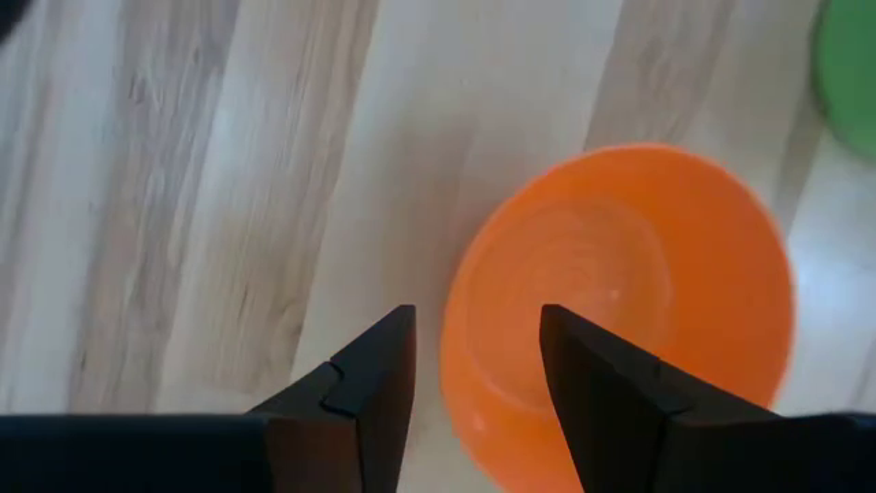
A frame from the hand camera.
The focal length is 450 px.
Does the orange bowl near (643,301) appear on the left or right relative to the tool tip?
Right

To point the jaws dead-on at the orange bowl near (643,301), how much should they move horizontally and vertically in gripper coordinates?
Right: 2.8 inches, down: 0.9 inches

